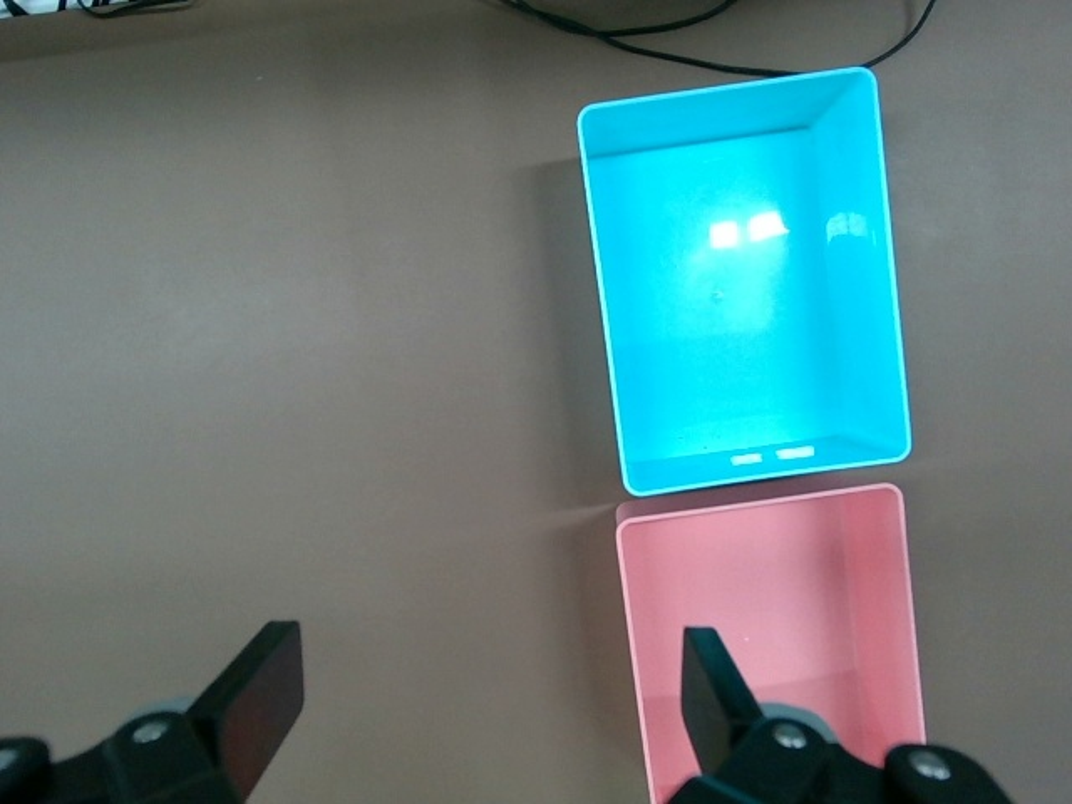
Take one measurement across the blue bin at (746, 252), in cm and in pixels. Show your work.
True size ~ 25.5 cm
Edge pixels: (600, 301), (894, 263)
Size in the image = sqrt((894 - 600)**2 + (301 - 263)**2) = 296 px
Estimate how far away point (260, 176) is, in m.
0.625
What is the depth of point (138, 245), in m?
0.630
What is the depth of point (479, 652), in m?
0.649
